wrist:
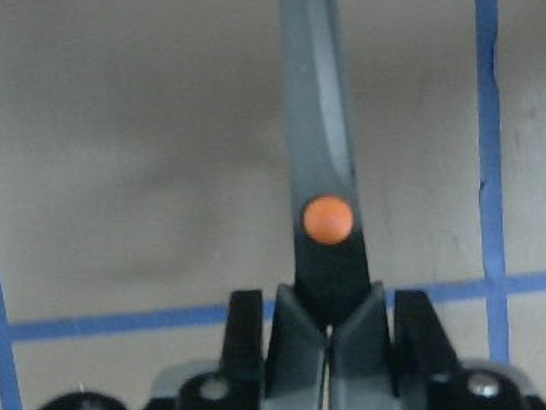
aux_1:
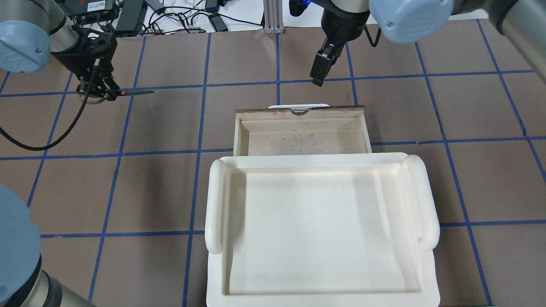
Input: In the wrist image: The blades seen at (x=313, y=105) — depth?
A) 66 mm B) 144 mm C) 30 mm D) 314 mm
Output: B) 144 mm
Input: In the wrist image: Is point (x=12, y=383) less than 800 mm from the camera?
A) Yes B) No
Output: A) Yes
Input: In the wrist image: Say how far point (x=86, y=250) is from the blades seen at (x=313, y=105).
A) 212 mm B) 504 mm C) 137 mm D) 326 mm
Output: A) 212 mm
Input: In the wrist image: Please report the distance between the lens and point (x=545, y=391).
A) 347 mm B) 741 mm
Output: A) 347 mm
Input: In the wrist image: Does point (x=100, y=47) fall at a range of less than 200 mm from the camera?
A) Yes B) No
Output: B) No
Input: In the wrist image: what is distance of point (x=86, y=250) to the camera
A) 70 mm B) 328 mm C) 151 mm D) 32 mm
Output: B) 328 mm
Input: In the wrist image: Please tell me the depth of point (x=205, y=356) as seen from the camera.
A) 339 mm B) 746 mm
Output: A) 339 mm
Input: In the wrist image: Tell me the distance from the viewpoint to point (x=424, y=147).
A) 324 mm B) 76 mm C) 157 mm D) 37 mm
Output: A) 324 mm
